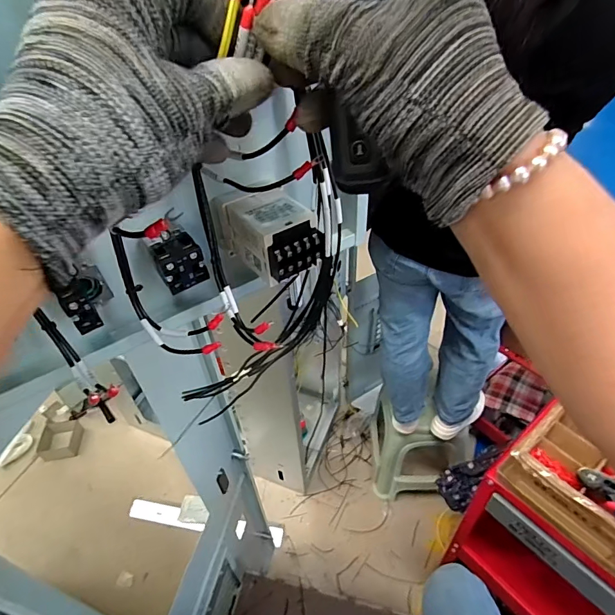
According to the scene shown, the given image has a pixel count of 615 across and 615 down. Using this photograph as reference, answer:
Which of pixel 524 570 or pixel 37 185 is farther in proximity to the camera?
pixel 524 570

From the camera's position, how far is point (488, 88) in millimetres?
148

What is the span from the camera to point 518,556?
101.4 centimetres

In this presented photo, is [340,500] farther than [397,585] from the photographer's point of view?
Yes

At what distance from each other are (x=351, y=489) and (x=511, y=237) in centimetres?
174.9

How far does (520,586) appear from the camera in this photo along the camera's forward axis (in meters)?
1.01

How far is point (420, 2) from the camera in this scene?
148 mm

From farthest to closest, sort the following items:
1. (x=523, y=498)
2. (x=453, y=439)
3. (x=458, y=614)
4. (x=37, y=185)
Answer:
(x=453, y=439) > (x=523, y=498) > (x=458, y=614) > (x=37, y=185)

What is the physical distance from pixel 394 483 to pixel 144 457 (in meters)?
1.15

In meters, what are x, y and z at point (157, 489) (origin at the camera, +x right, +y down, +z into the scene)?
(-0.667, 0.815, 1.815)

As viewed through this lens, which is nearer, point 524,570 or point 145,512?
point 524,570

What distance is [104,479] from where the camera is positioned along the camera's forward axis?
179.4 cm

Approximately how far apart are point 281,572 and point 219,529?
64.4cm

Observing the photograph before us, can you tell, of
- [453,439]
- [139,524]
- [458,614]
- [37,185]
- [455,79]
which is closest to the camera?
[37,185]

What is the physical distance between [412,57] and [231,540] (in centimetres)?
122.4

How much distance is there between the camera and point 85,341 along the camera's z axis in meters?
0.31

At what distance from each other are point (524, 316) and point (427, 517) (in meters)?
1.68

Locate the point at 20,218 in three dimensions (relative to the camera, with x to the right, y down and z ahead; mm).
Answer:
(-83, -26, 118)

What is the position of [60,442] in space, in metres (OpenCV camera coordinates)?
(-1.153, 0.631, 1.901)

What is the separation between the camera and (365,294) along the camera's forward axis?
1.66 metres

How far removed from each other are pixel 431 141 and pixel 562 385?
5.59 inches

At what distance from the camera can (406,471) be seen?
5.889 ft

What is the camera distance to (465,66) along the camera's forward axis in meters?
0.15
